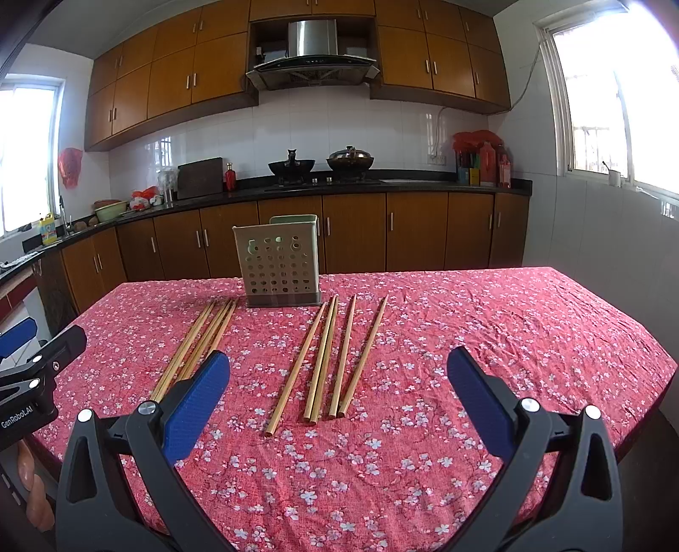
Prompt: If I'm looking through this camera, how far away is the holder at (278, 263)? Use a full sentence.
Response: The camera is separated from the holder at (278, 263) by 1.3 feet.

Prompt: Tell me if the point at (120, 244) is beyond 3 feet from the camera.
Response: yes

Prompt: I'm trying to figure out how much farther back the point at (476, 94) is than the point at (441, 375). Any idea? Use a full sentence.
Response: The depth gap between the point at (441, 375) and the farther point at (476, 94) is 3.7 feet.

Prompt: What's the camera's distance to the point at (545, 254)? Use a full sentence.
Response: The point at (545, 254) lies at roughly 4.7 feet from the camera.

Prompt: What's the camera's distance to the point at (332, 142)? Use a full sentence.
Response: The camera's distance to the point at (332, 142) comes out to 5.9 feet.

